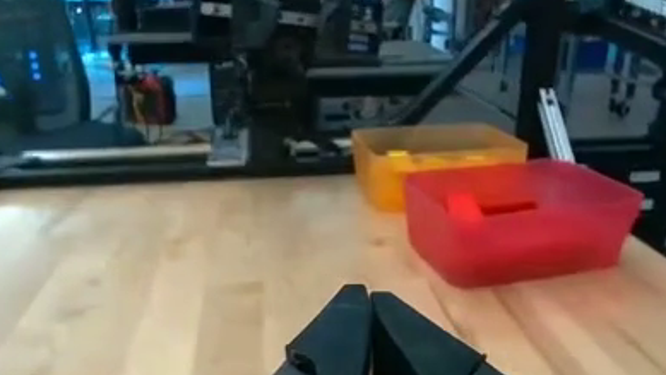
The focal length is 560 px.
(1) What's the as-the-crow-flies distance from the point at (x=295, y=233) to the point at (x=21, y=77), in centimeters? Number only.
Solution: 218.3
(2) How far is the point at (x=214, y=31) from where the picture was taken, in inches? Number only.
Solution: 21.1
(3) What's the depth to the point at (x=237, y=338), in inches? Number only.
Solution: 15.7
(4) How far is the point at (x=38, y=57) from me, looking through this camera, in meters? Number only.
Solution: 2.357
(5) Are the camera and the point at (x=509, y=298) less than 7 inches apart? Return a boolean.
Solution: False
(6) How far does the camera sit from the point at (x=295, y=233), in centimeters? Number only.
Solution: 57.8
